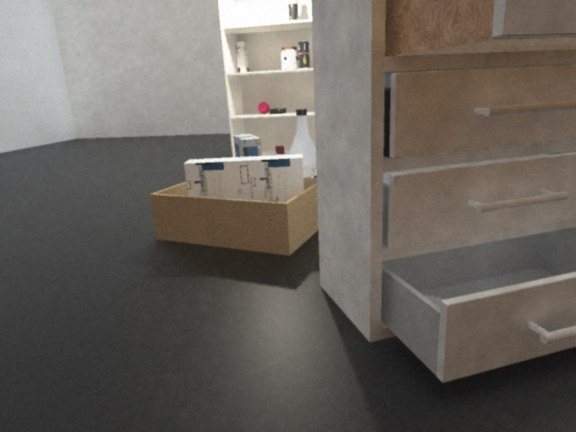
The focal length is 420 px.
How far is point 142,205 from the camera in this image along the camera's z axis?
4.732ft

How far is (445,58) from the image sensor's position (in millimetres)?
529

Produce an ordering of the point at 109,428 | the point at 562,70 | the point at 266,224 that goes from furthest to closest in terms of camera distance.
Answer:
the point at 266,224 > the point at 562,70 > the point at 109,428

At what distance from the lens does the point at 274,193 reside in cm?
107.2

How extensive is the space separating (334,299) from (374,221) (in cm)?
22.2

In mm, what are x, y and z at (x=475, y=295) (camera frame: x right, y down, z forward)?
(213, 91, 481)

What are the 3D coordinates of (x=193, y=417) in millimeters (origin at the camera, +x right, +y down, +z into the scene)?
(-109, 233, 489)

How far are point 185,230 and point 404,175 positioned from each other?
65.5 cm

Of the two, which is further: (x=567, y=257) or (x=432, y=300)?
(x=567, y=257)

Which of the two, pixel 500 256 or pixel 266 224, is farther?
pixel 266 224

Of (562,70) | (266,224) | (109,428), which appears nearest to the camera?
(109,428)

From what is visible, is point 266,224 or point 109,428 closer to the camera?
point 109,428

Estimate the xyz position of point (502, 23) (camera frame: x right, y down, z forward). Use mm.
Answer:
(174, -156, 343)

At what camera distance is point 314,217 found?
1072 mm

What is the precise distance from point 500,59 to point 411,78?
0.141 m

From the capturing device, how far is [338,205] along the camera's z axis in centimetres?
65.8

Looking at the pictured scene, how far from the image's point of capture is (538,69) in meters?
0.560

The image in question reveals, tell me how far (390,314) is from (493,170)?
0.807 ft

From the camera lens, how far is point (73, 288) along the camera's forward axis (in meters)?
0.839

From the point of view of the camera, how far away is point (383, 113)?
20.65 inches

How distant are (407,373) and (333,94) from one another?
39.7 centimetres

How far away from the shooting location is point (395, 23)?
1.621ft

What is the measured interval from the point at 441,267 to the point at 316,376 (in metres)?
0.299
